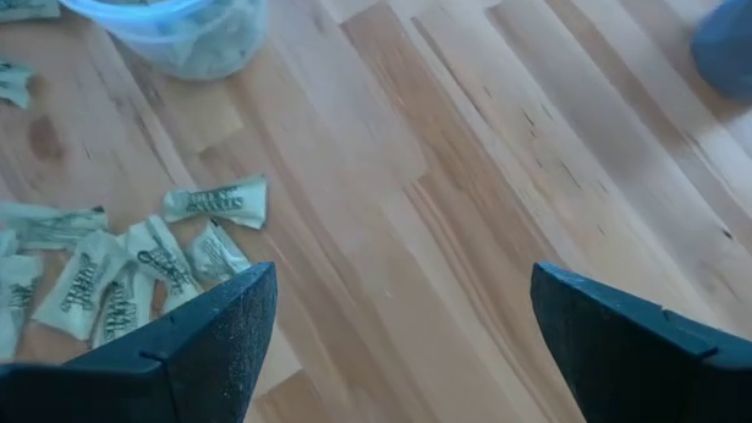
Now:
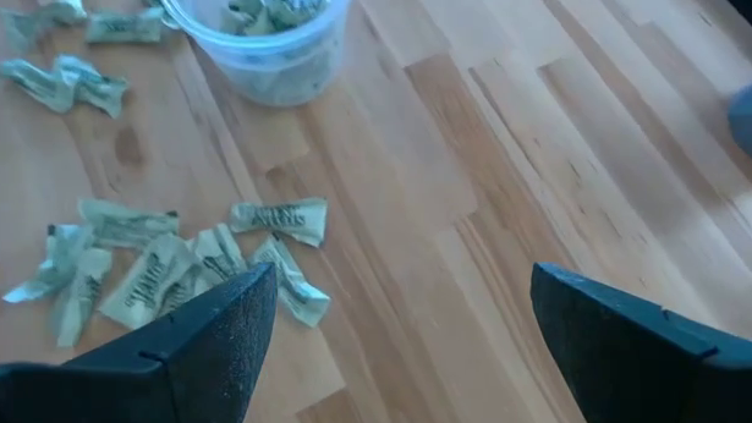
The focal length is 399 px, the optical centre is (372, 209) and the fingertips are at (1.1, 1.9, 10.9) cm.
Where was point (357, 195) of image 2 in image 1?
[298, 169]
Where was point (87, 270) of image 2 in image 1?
[12, 278]
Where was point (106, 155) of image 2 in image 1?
[21, 151]
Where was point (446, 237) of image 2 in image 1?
[396, 204]
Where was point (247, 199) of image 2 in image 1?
[181, 185]
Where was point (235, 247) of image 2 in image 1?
[171, 238]
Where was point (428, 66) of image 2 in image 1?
[366, 19]
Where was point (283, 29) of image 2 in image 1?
out of view
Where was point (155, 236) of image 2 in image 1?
[85, 234]
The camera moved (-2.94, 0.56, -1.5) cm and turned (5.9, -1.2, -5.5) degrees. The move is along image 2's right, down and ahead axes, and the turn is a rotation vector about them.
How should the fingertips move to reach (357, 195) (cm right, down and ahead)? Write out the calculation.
In image 1: (298, 169)
Lens distortion: small
Corrected for the turn = (298, 169) rotated by (-5.9, 1.2, 5.5) degrees = (309, 204)
Disparity in x = 309 - 357 = -48 px
Pixels from centre = 309 - 372 = -63 px
Depth = (focal length * move right - pixels from centre * move ahead) / disparity = (399 * (-2.94) - (-63) * (-1.5)) / (-48) = (-1173.06 - 94.5) / (-48) = -1267.56 / (-48) = 26.4 cm
Right of the camera = (x - centre x) * depth / focal length = (357 - 372) * 26.4 / 399 = -1.0 cm
Down from the camera = (y - centre y) * depth / focal length = (195 - 209) * 26.4 / 399 = -0.9 cm
Offset = (right, down, depth) - fingertips = (-1.0, -0.9, 26.4) - (1.1, 1.9, 10.9) = (-2.1, -2.8, 15.5) cm
Between the fingers? no
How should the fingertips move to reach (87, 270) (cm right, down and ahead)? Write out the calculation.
In image 1: (12, 278)
Lens distortion: small
Corrected for the turn = (12, 278) rotated by (-5.9, 1.2, 5.5) degrees = (13, 285)
Disparity in x = 13 - 87 = -74 px
Pixels from centre = 13 - 372 = -359 px
Depth = (focal length * move right - pixels from centre * move ahead) / disparity = (399 * (-2.94) - (-359) * (-1.5)) / (-74) = (-1173.06 - 538.5) / (-74) = -1711.56 / (-74) = 23.1 cm
Right of the camera ≈ -16.7 cm
Down from the camera ≈ 3.6 cm
Offset = (right, down, depth) - fingertips = (-16.7, 3.6, 23.1) - (1.1, 1.9, 10.9) = (-17.8, 1.7, 12.2) cm
Between the fingers? no
